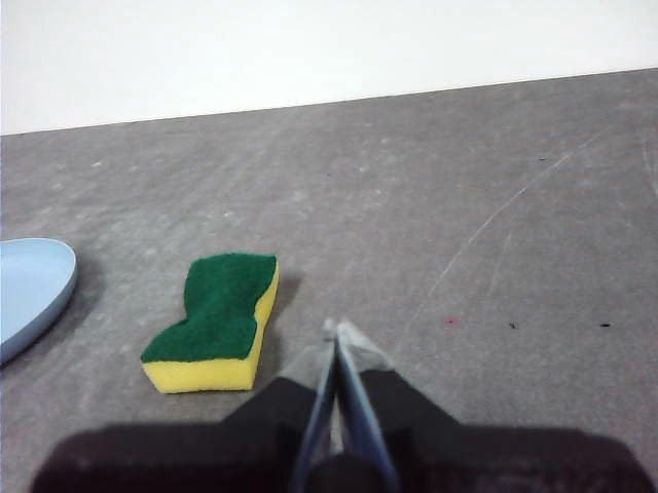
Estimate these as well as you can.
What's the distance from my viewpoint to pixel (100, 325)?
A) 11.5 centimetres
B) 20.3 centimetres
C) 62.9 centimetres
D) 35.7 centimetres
D)
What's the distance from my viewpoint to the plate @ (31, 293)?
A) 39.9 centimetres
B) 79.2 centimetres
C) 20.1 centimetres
A)
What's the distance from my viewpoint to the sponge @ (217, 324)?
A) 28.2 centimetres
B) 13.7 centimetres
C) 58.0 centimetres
A)
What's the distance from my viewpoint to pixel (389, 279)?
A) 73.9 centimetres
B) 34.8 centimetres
B)
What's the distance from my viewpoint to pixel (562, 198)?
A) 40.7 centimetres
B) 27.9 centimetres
A)
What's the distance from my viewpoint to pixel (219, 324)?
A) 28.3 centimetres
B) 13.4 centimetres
A)
